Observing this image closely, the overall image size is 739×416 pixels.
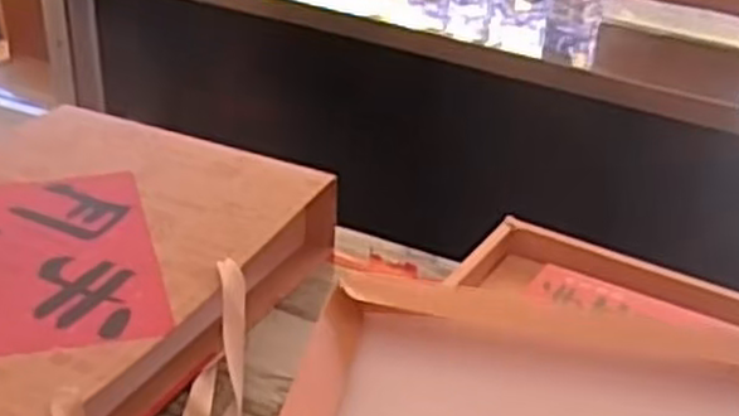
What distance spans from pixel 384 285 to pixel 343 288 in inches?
1.16

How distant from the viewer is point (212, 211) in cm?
79.4

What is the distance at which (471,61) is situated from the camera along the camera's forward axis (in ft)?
3.865

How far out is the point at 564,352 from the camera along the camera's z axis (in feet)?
1.979

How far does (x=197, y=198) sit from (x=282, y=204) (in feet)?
0.240

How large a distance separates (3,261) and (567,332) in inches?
16.68

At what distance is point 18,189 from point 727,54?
0.927m

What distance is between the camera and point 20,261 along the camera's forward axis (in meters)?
0.719

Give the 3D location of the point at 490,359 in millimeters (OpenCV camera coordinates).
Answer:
(80, 101, 606)

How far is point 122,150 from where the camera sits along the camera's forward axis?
2.876 ft

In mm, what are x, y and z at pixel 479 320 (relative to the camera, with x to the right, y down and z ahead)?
(74, 76, 615)

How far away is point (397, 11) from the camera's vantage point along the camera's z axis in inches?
48.67

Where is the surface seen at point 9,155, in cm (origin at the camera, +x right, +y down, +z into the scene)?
(-33.0, -4.5, 88.4)

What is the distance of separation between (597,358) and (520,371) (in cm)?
5.1

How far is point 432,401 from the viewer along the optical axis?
0.591 metres

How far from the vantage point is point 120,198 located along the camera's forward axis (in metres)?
0.803

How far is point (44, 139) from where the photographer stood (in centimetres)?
91.4
